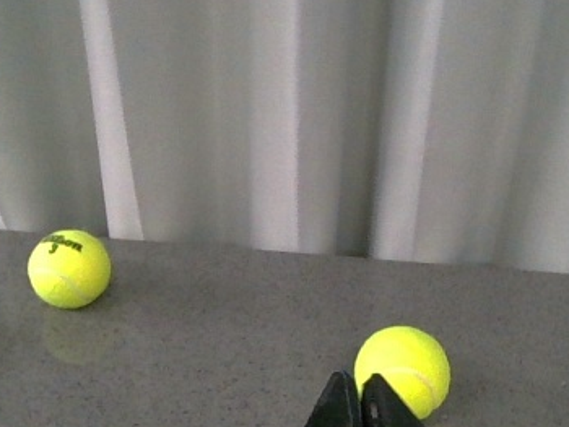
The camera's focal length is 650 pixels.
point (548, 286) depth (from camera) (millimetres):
623
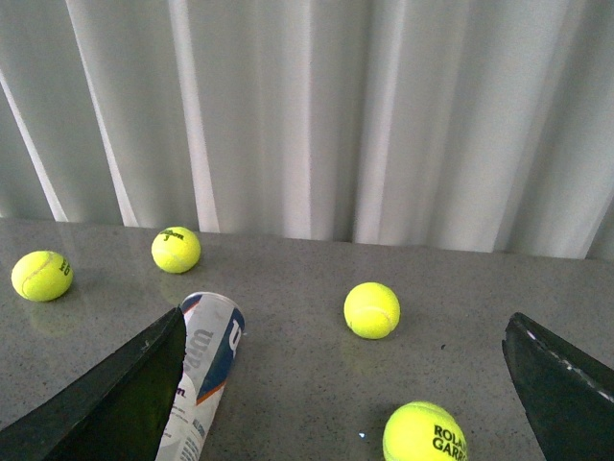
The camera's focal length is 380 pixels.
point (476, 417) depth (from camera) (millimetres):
380
